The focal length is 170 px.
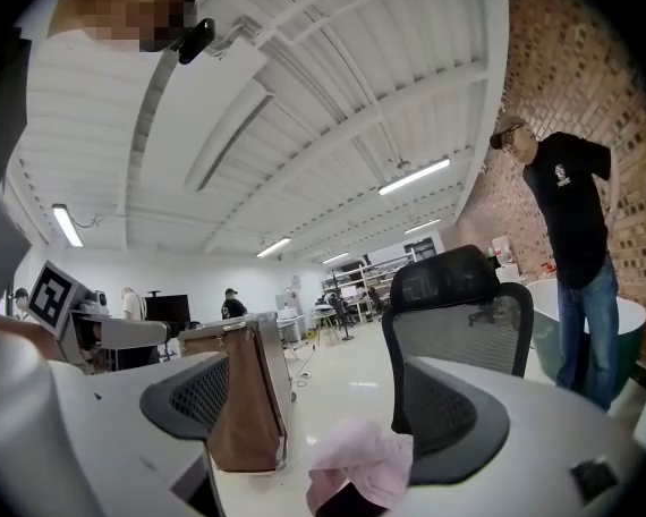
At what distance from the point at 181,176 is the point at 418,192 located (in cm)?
456.7

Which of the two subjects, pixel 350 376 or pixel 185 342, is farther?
pixel 350 376

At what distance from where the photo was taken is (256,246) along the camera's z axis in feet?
15.27

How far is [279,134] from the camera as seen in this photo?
170.5 cm

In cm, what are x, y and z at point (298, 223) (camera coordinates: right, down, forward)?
(-58.8, -84.6, 408.7)

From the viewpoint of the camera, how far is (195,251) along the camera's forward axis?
11.802 feet

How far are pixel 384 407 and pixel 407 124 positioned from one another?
3266 millimetres

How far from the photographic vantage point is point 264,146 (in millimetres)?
1815

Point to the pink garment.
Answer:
[363, 462]

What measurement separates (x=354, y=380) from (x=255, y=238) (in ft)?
12.36

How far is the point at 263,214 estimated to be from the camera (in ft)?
10.80

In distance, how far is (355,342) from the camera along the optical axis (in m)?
3.50

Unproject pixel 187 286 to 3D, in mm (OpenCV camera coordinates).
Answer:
(-3064, 596, 3184)

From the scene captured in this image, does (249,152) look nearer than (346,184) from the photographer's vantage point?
Yes

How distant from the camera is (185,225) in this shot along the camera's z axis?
2684 mm

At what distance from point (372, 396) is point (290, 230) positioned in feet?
12.71

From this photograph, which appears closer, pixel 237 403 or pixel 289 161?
pixel 237 403

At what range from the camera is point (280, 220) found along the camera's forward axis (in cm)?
370.2
